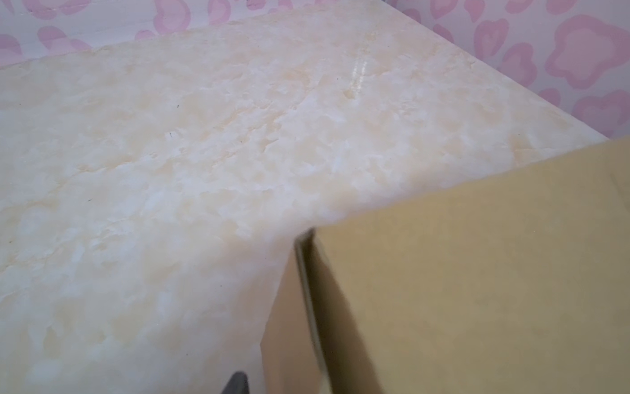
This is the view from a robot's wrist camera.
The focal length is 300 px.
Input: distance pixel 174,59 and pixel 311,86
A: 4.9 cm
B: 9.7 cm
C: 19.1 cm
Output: C
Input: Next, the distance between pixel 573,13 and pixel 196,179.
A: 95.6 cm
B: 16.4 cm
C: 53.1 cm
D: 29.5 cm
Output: C
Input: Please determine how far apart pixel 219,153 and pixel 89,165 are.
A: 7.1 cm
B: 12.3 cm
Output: B
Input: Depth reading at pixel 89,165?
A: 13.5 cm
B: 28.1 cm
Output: B
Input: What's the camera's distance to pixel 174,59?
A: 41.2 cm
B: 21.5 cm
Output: A
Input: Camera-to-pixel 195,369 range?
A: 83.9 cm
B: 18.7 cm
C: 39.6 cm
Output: B
